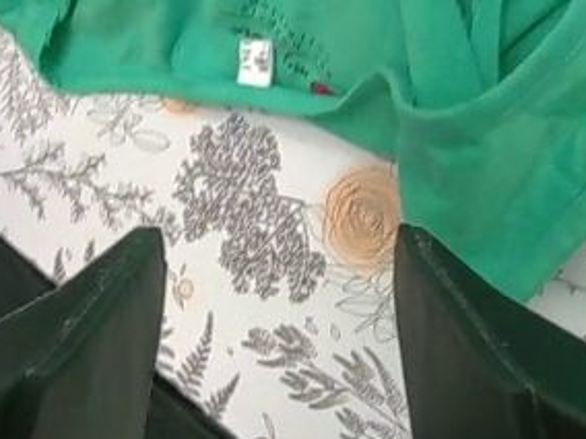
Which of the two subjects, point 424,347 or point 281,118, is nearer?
point 424,347

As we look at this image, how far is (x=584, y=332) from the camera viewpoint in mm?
280

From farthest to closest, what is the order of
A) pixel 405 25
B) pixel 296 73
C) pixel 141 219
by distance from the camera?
pixel 141 219, pixel 296 73, pixel 405 25

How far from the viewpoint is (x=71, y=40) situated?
0.378 m

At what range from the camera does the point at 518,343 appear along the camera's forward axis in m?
0.092

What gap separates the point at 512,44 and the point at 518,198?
49 millimetres

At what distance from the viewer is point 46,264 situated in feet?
1.284

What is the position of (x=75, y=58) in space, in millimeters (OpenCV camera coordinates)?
(-104, -77, 379)

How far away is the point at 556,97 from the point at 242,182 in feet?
0.533

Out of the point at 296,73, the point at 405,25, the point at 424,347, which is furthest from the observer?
the point at 296,73

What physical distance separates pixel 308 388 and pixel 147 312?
0.206m

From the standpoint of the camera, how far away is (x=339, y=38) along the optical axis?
0.921 ft

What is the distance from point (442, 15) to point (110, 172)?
19.1cm

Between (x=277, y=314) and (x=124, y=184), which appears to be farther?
(x=124, y=184)

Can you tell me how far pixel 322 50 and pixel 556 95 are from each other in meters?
0.112

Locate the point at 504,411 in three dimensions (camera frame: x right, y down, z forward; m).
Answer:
(0.019, 0.017, 0.075)

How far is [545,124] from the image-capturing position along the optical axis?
8.45 inches

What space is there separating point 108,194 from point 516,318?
29.7 cm

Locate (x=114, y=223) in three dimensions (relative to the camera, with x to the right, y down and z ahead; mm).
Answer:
(-82, 1, 372)

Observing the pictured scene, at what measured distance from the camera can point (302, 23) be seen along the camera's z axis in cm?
29.3

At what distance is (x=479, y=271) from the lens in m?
0.243

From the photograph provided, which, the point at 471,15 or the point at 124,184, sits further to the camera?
the point at 124,184

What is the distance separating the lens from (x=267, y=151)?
0.335m
